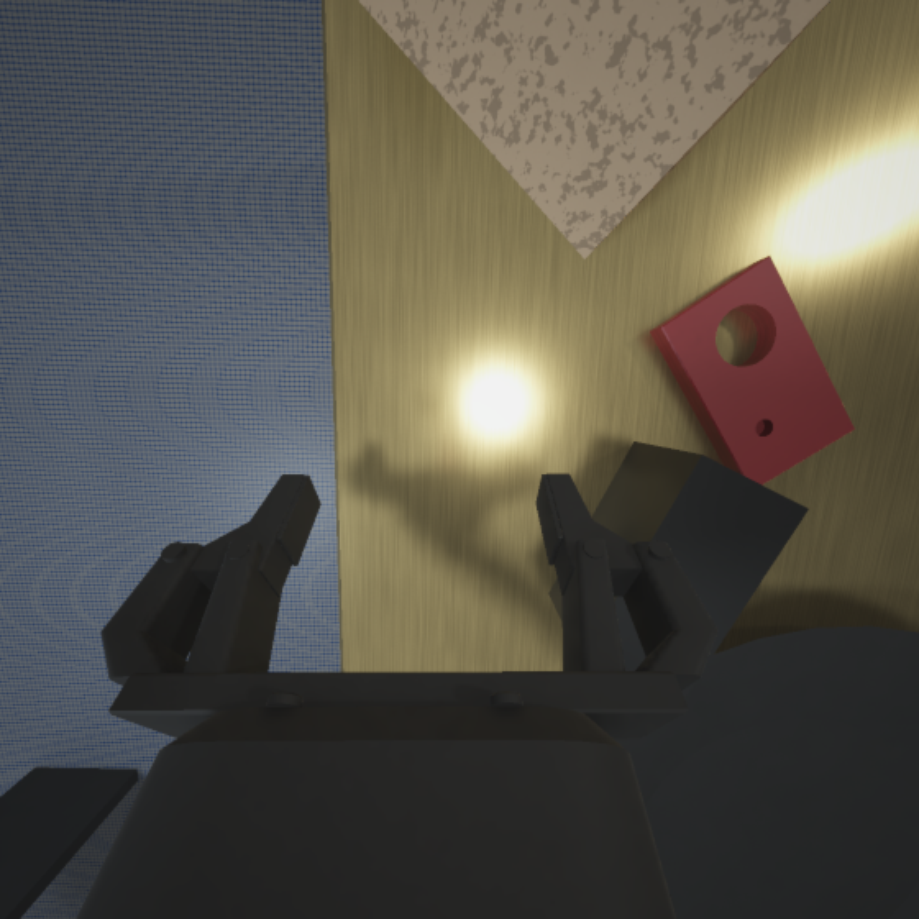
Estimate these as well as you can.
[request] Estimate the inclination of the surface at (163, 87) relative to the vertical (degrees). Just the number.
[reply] 90
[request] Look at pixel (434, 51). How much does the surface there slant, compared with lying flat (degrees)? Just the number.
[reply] 36
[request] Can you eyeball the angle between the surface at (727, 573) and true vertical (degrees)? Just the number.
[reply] 90
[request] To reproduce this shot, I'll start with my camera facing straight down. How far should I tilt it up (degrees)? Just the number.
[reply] 9
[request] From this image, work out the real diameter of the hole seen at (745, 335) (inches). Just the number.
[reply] 0.9
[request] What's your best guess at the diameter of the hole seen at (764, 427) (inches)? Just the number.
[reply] 0.3
